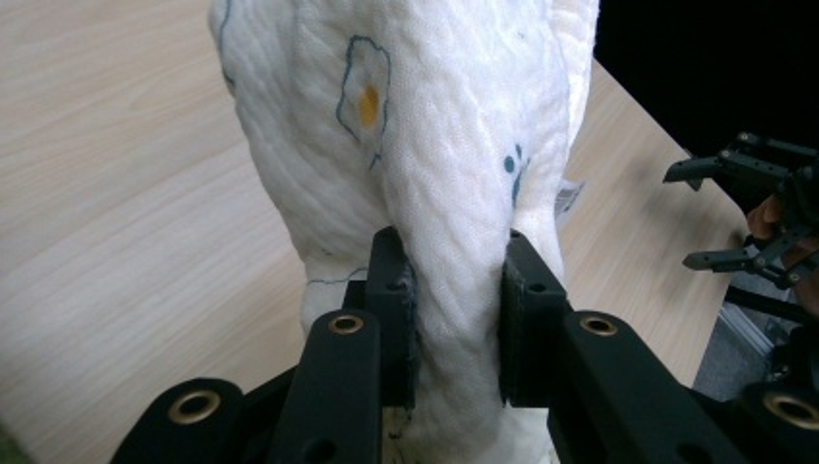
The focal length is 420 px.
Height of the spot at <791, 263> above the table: 7.6 cm
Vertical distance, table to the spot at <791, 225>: 8.4 cm
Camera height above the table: 25.6 cm
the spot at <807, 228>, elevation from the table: 9.1 cm
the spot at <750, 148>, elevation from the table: 8.2 cm
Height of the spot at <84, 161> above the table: 0.0 cm
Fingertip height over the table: 15.9 cm
